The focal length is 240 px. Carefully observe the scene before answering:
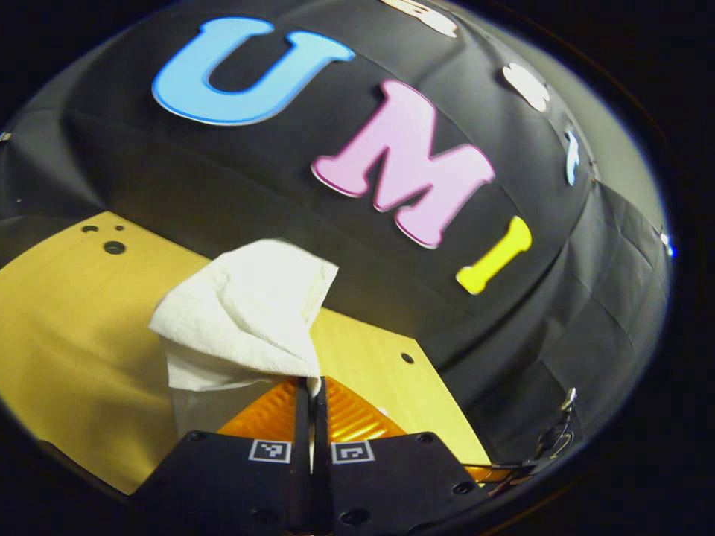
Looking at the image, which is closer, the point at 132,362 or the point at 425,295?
the point at 132,362

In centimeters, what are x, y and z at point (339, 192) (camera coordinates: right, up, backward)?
(-2.9, 16.5, -43.7)

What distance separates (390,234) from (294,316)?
411 millimetres

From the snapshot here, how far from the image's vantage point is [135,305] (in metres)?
0.257

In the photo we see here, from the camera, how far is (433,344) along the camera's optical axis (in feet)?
2.881

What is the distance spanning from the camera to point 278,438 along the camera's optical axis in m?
0.064

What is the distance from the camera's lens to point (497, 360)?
79.8cm

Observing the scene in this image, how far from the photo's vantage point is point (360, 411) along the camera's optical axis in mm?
91

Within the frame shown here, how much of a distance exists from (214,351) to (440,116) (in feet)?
1.744

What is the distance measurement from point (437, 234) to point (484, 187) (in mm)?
178

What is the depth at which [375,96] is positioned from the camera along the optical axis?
0.326 metres

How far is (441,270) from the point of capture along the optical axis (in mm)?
615

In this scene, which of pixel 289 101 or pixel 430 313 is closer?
pixel 289 101

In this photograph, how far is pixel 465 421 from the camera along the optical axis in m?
0.511

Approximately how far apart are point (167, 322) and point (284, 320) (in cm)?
6.9

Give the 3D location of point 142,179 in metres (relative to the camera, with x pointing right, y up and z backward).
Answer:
(-0.461, 0.236, -0.331)

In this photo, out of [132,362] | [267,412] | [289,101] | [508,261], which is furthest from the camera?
[508,261]

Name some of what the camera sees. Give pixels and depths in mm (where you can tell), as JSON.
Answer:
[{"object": "tabletop", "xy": [60, 335]}, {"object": "white trousers", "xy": [243, 319], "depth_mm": 118}]
